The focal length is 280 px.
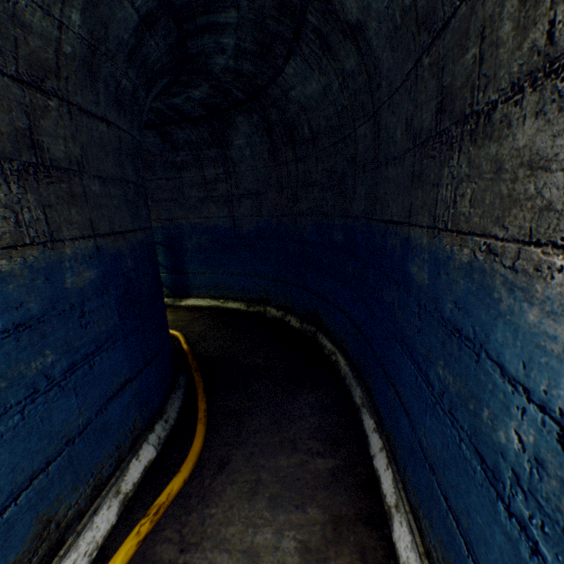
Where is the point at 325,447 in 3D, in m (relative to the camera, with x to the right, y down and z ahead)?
(0.32, 1.21, 2.06)

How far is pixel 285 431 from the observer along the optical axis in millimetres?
2223

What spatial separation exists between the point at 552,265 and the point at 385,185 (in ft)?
4.17

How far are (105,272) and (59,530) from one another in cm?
128

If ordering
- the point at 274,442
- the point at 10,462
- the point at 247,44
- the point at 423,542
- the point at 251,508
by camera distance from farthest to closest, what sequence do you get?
the point at 247,44 → the point at 274,442 → the point at 251,508 → the point at 423,542 → the point at 10,462

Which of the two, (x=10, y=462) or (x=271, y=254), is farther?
(x=271, y=254)

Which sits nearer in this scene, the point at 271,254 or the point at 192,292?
the point at 271,254

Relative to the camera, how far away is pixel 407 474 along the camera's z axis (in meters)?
1.48

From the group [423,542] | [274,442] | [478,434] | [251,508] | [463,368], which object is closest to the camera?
[478,434]

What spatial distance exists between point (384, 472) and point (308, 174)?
9.66ft

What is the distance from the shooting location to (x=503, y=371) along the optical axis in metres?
0.72

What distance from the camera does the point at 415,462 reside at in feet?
4.47

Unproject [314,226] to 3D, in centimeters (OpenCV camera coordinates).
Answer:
(39, -67, 341)

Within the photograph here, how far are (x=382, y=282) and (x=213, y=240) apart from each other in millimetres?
3611

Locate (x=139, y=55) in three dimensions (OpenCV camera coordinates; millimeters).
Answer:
(-943, -1503, 1868)

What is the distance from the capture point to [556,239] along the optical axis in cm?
56

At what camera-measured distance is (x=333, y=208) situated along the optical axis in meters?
2.90

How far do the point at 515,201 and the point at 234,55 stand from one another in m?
2.87

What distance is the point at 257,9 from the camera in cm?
199

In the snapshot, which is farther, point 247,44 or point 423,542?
point 247,44

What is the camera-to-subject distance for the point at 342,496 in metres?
1.71

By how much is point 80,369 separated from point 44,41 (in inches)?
61.2

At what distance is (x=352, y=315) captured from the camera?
2.64 metres
